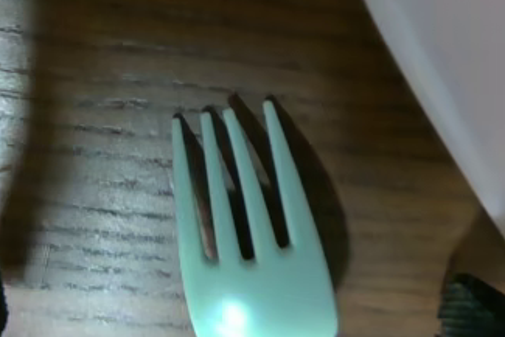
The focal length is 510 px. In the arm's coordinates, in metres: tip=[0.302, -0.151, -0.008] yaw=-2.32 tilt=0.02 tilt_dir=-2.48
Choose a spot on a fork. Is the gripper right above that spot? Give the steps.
Fork: pixel (261, 303)
Where the gripper would land: (216, 308)
Offset right in the image ~ 0.008 m
Offset up in the image ~ 0.009 m
Image right, in the arm's axes = (cos(yaw), sin(yaw)) = (cos(-2.32), sin(-2.32)) = (-0.681, -0.732)
Image up, in the arm's axes = (-sin(yaw), cos(yaw)) = (0.732, -0.681)
Move = offset right * image right + offset up * image up = 0.008 * (-0.681, -0.732) + 0.009 * (0.732, -0.681) = (0.001, -0.012) m
New position = tip + move = (0.302, -0.151) + (0.001, -0.012) = (0.303, -0.163) m
Distance to move = sqrt(0.001**2 + (-0.012)**2) = 0.012 m
Lined up (within 0.02 m)? 0.012 < 0.02, so yes
